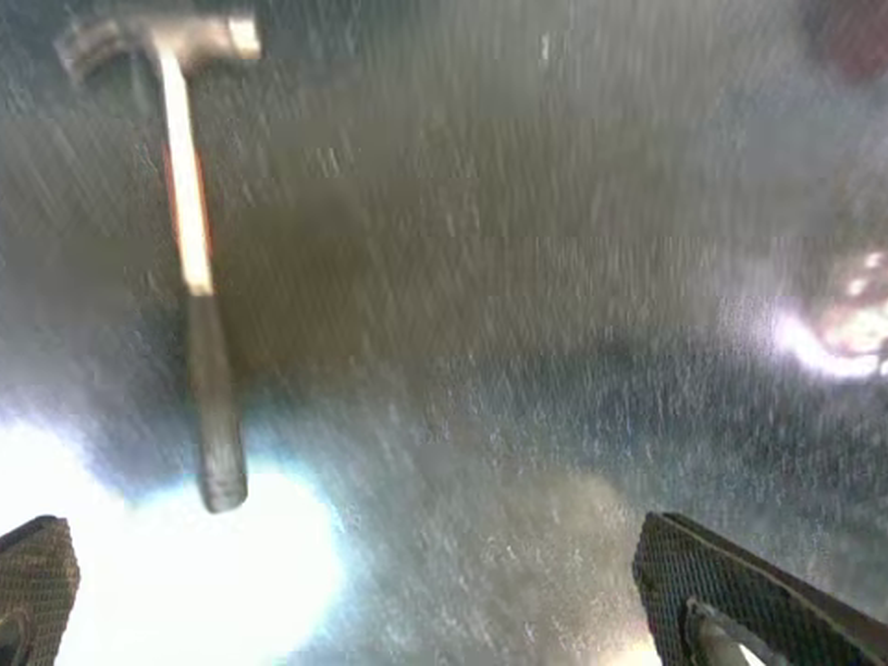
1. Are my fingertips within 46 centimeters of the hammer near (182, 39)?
Yes.
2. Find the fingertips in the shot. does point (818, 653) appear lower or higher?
Lower.
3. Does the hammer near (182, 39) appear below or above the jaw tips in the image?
Above.
